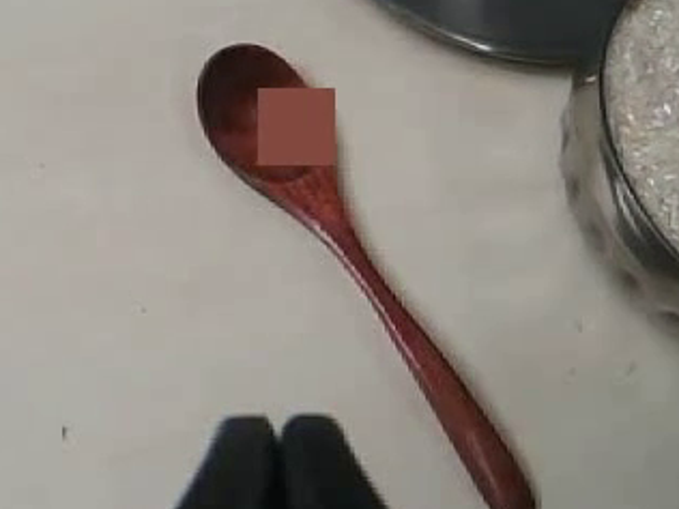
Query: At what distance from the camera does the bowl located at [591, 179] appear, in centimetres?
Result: ~33.3 cm
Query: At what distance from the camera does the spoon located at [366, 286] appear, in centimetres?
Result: ~34.4 cm
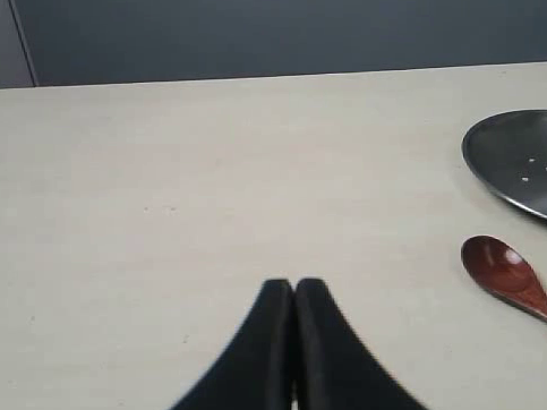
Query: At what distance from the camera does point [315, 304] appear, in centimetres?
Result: ~10.4 cm
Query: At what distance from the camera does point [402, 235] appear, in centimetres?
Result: ~41.8 cm
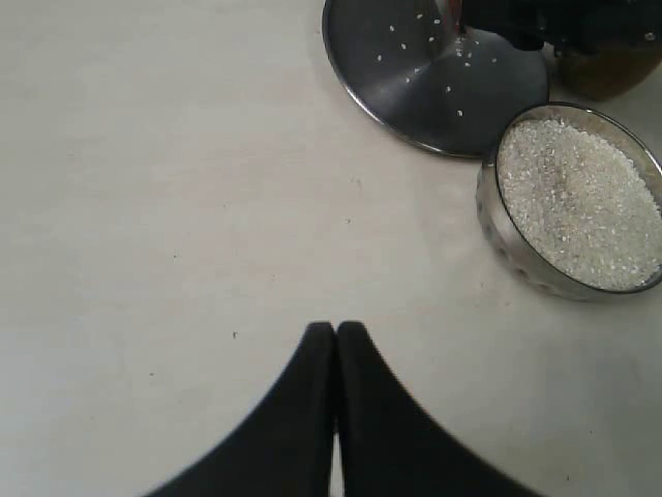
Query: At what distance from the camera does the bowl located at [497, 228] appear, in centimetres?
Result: ~32.7 cm
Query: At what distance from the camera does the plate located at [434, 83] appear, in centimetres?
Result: ~42.5 cm
